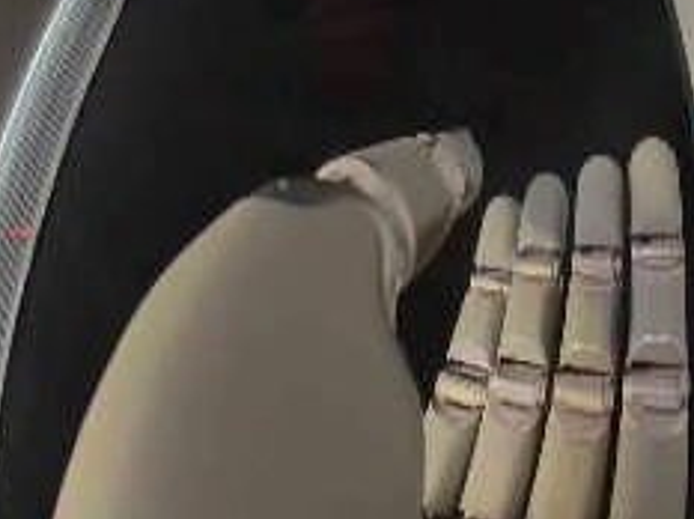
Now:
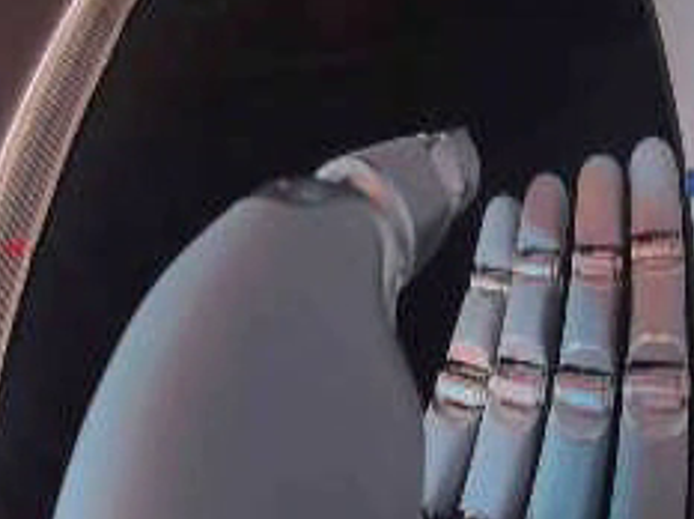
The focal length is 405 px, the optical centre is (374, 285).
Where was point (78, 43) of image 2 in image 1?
[77, 27]
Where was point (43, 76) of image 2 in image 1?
[42, 61]
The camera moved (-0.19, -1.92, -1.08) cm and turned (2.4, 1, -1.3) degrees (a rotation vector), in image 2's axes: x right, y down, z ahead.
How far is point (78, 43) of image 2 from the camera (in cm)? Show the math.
In image 1: (77, 27)
Lens distortion: too large to triangulate
Depth ≈ 119.7 cm
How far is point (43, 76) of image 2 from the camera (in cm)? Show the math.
In image 1: (42, 61)
Lens distortion: too large to triangulate
Depth ≈ 111.0 cm
